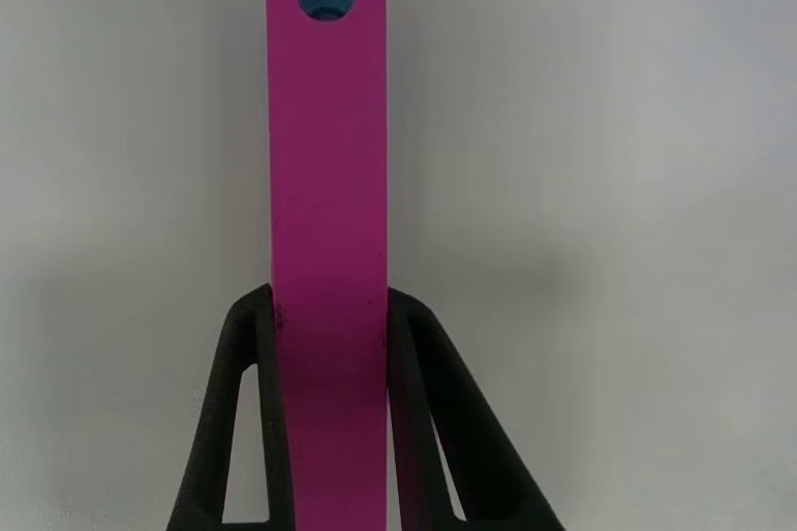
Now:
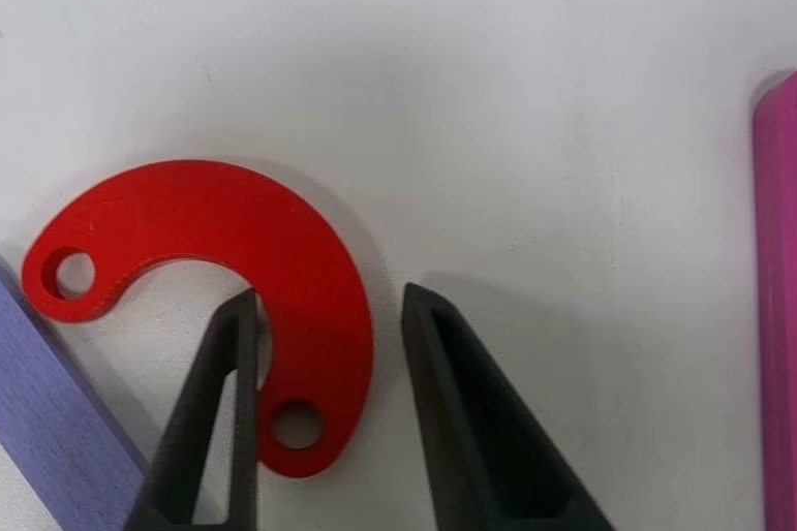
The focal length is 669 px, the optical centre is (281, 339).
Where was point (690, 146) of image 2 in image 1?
out of view
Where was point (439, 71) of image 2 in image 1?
out of view
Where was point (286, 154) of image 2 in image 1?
out of view
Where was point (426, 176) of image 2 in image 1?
out of view
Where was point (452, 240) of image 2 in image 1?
out of view
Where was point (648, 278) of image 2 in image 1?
out of view
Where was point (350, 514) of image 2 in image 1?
out of view
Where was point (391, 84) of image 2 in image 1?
out of view
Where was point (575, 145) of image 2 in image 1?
out of view
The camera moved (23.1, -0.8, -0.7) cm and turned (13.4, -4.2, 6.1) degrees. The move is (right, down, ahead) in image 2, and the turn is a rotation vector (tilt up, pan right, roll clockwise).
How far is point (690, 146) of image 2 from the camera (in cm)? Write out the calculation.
Match in image 1: out of view, so can't triangulate
Estimated depth ≈ 12.1 cm
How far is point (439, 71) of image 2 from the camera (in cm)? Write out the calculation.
Match in image 1: out of view, so can't triangulate
Estimated depth ≈ 12.6 cm
